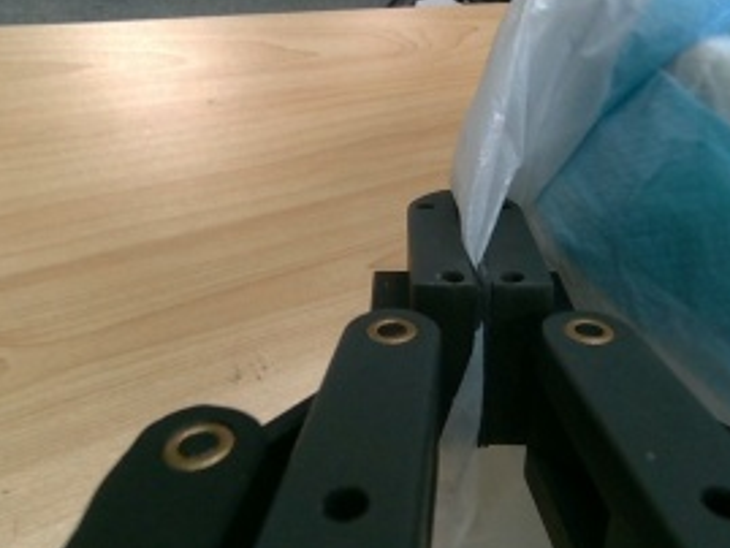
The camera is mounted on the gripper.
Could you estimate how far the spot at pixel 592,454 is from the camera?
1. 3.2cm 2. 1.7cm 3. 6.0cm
3
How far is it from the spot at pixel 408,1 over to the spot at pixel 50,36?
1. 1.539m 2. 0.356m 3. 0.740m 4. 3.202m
1
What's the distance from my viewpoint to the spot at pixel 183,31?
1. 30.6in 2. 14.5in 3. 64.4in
2
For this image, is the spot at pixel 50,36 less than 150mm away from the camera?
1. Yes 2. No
2
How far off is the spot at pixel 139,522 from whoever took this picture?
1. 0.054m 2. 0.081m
1
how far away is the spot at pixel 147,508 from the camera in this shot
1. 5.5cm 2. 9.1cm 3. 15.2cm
1
